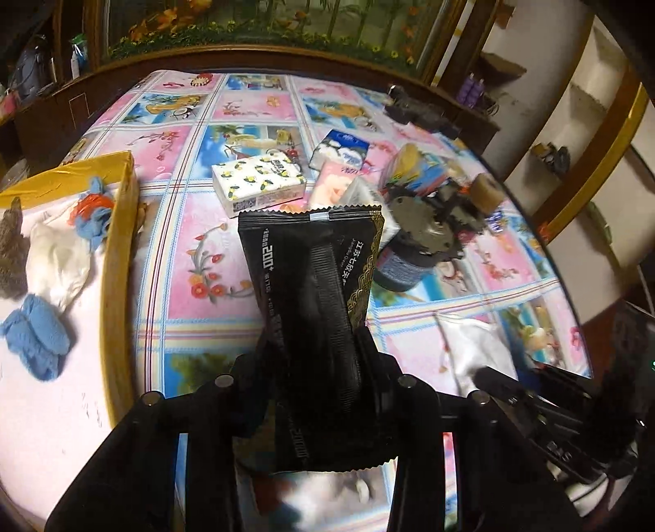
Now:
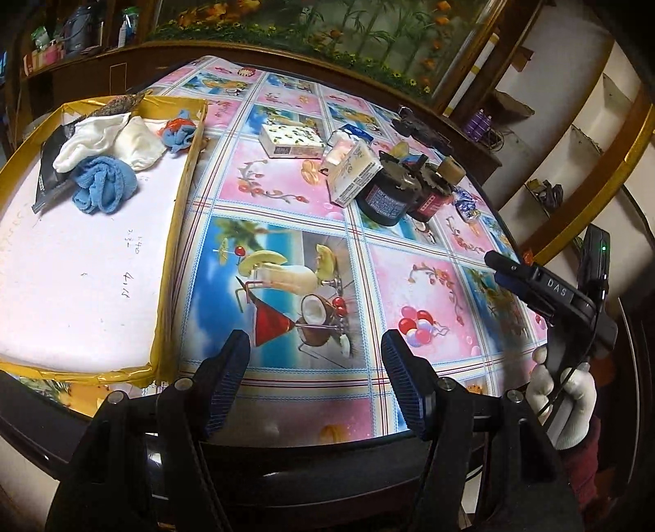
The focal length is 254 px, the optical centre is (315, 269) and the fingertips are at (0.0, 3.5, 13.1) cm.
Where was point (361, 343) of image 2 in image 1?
[382, 483]
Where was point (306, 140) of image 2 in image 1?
[276, 179]
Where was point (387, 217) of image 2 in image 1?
[408, 285]
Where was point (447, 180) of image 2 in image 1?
[481, 208]
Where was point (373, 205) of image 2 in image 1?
[388, 274]
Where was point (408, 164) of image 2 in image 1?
[430, 196]
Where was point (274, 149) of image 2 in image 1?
[232, 207]
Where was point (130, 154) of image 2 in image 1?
[59, 280]
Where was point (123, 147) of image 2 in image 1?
[46, 276]
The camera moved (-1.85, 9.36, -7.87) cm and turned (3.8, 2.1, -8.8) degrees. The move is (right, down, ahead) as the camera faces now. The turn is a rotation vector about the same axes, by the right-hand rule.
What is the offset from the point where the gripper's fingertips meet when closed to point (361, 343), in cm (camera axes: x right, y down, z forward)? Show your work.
Same point in image 1: (382, 483)
Lens distortion: too large to triangulate
Depth by eye ≈ 18.7 cm
Right of the camera ≈ 3.6 cm
Down from the camera ≈ 5.7 cm
From the fingertips = (right, down, depth) − fingertips = (3.6, 5.7, 18.7) − (0.0, 3.5, 13.1) = (3.6, 2.2, 5.6) cm
Between the fingers? no
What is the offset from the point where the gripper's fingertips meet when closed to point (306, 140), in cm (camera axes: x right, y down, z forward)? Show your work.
Same point in image 1: (276, 179)
Lens distortion: too large to triangulate
Depth by eye ≈ 29.0 cm
Right of the camera ≈ -1.1 cm
Down from the camera ≈ -16.2 cm
From the fingertips = (right, down, depth) − fingertips = (-1.1, -16.2, 29.0) − (0.0, 3.5, 13.1) = (-1.1, -19.7, 15.9) cm
Between the fingers? no
